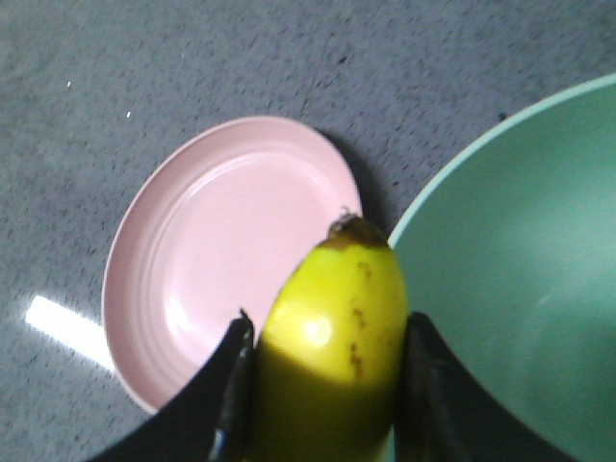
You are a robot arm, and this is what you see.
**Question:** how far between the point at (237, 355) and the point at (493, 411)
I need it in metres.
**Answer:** I get 0.044 m.

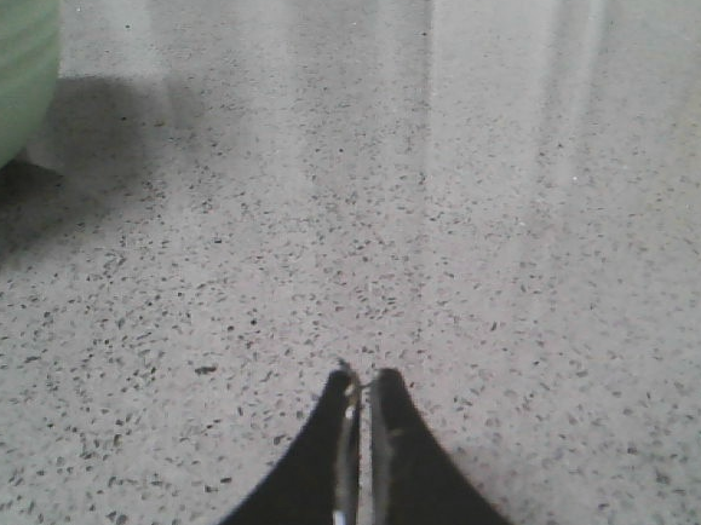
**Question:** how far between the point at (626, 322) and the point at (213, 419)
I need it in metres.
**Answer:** I get 0.129 m.

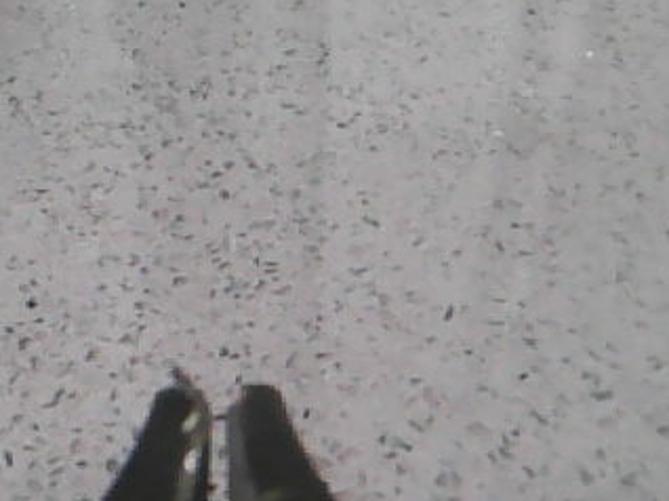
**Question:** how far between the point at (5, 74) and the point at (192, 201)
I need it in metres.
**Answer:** I get 0.072 m.

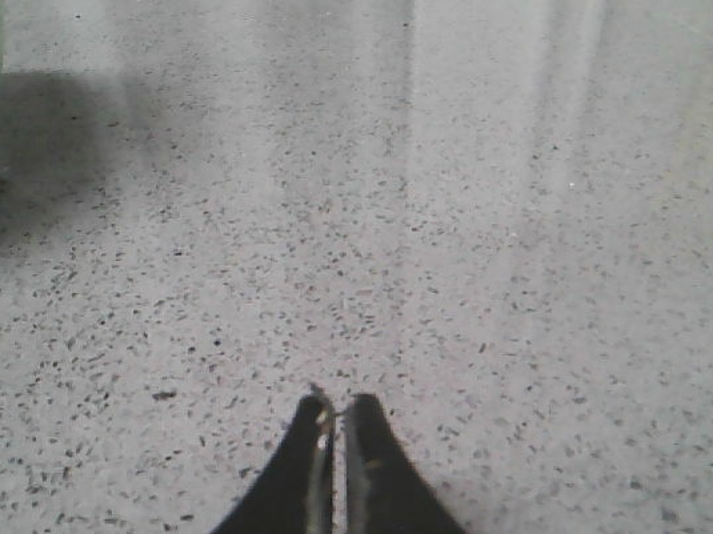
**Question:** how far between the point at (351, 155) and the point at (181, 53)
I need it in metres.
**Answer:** I get 0.167 m.

